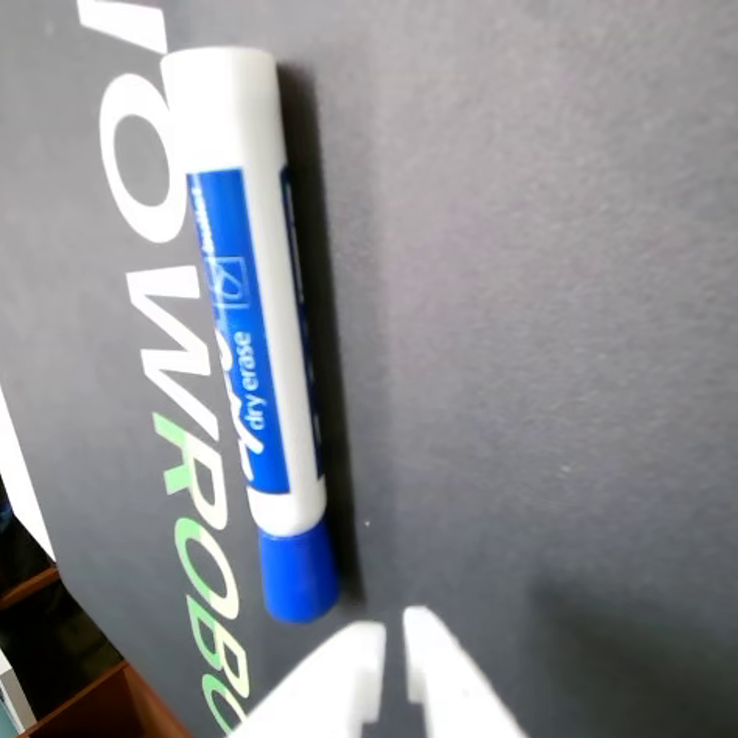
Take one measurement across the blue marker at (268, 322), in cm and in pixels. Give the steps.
Actual span ≈ 11.7 cm
Edge pixels: (215, 47), (324, 613)
Apparent span = √((324 - 215)² + (613 - 47)²) = 576 px
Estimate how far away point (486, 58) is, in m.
0.072
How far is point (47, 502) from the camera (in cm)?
32.3
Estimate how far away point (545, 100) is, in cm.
6.8
